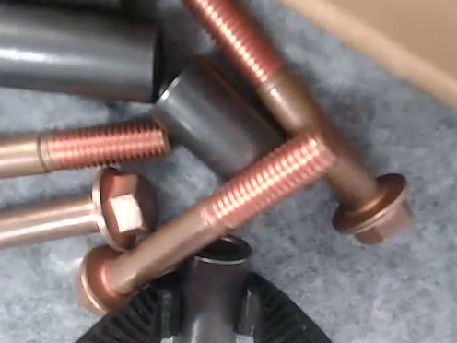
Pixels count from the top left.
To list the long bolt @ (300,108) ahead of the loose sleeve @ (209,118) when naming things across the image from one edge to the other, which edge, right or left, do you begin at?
Right
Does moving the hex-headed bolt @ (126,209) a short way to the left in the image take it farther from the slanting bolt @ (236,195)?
Yes
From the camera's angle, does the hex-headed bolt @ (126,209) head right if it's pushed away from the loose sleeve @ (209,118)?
No
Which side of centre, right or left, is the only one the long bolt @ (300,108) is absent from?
Left
